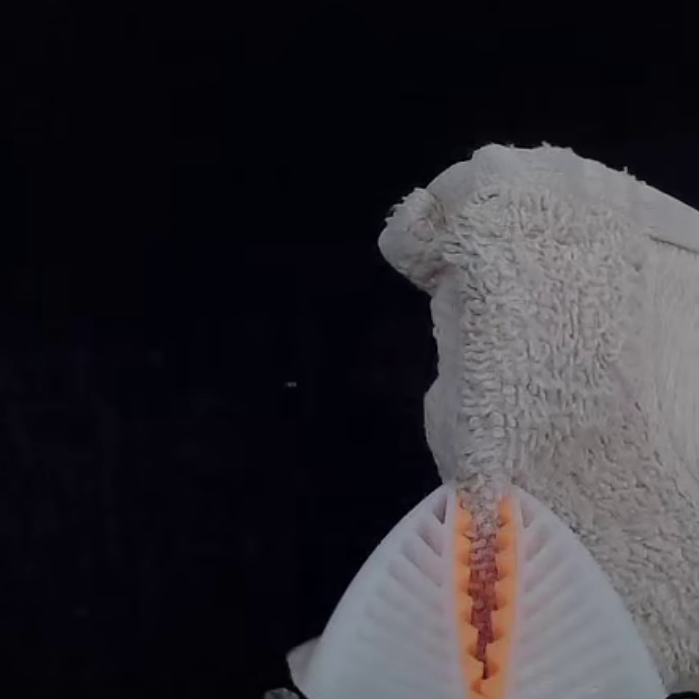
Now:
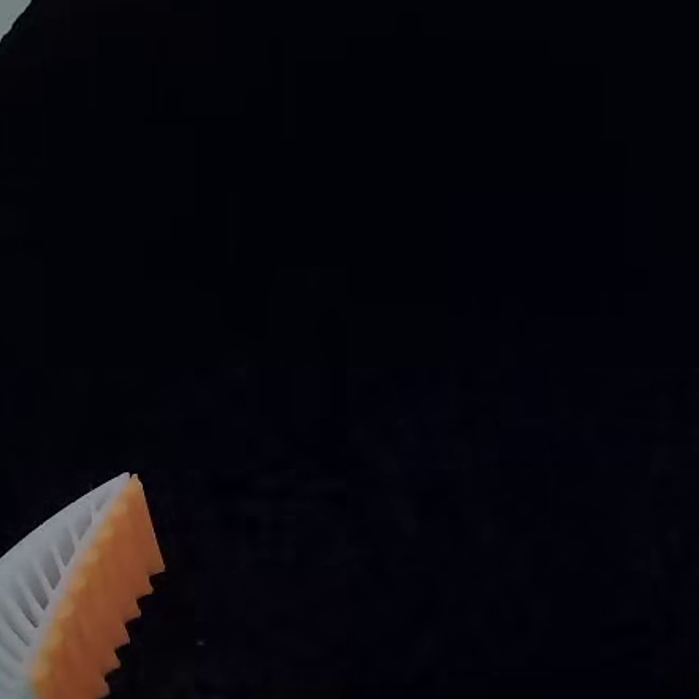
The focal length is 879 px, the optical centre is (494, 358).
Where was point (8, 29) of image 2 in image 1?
out of view
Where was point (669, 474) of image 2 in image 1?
[167, 640]
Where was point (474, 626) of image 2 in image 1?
out of view
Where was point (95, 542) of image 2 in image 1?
on the gripper
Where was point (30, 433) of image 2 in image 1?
out of view
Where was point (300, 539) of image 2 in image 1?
out of view
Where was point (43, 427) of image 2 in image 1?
out of view
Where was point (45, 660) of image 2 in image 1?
on the gripper
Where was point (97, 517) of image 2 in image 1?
on the gripper
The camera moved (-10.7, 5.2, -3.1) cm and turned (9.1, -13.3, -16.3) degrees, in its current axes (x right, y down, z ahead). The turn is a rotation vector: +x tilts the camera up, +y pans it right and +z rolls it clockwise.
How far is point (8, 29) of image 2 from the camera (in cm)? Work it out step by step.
Match in image 1: out of view, so can't triangulate
Depth by eye ~ 30.9 cm
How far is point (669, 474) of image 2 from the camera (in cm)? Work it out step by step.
Match in image 1: (167, 640)
Lens distortion: too large to triangulate
Depth by eye ~ 23.4 cm
